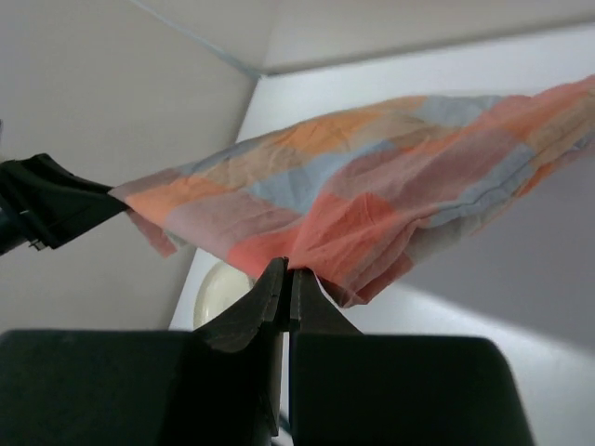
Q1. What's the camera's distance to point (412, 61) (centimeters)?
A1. 55.8 centimeters.

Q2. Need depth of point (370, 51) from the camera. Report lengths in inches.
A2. 24.2 inches.

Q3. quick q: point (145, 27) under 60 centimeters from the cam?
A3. No.

